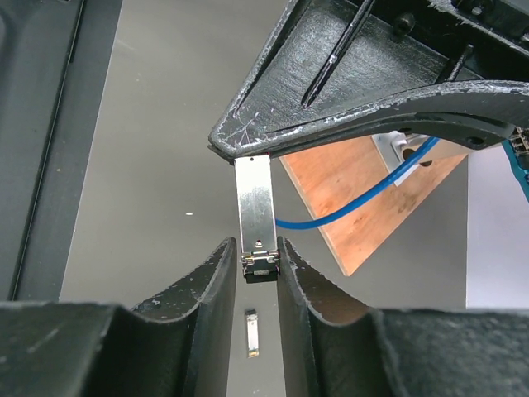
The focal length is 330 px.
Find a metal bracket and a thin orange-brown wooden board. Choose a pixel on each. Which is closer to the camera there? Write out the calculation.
Metal bracket: pixel (259, 256), depth ≈ 12.2 cm
Thin orange-brown wooden board: pixel (329, 174), depth ≈ 49.1 cm
Depths: 12.2 < 49.1
Closer: metal bracket
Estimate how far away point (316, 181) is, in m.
0.479
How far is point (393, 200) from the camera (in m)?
0.552
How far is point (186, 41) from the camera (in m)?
0.416
